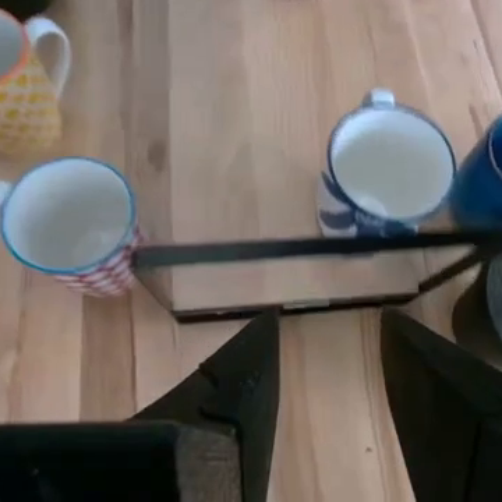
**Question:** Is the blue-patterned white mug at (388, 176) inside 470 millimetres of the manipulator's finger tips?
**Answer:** Yes

